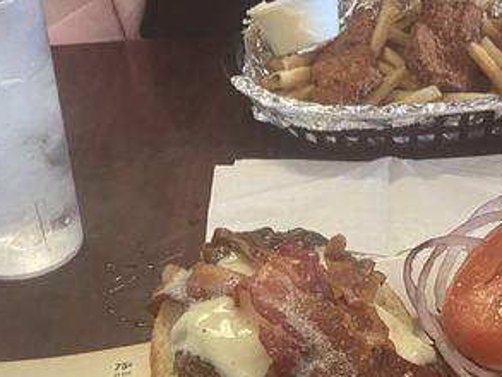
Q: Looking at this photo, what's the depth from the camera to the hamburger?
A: roughly 51.6 centimetres
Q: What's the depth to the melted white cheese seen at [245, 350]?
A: roughly 52.3 centimetres
